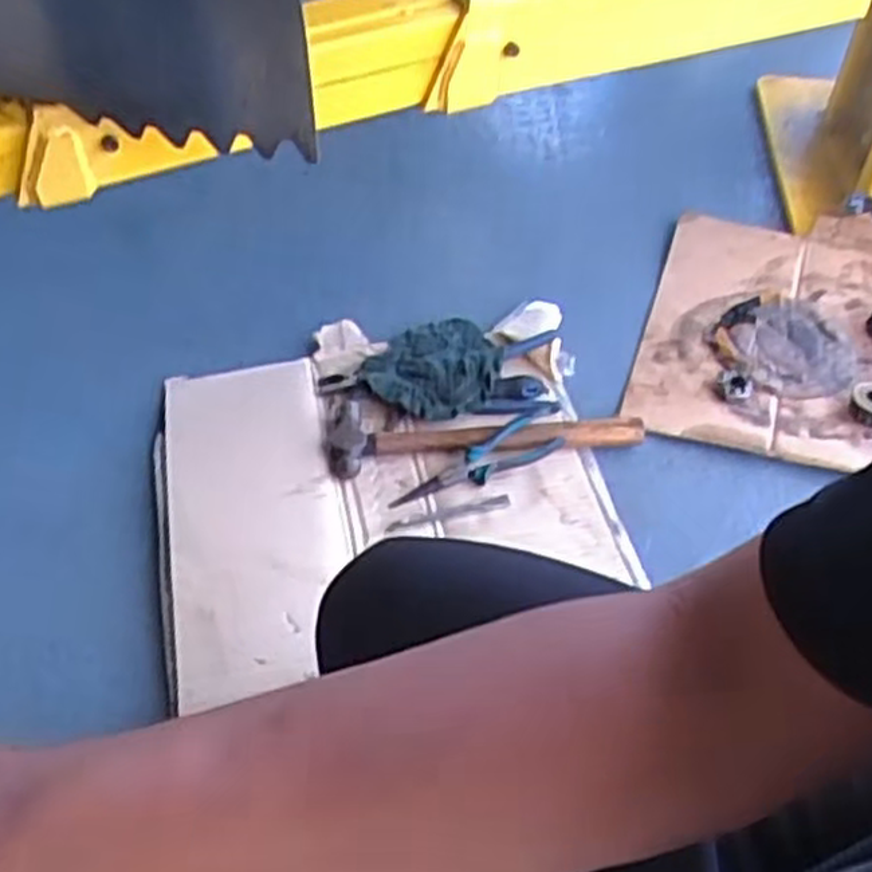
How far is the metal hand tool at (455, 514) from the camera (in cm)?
99.6
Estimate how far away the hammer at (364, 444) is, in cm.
105.7
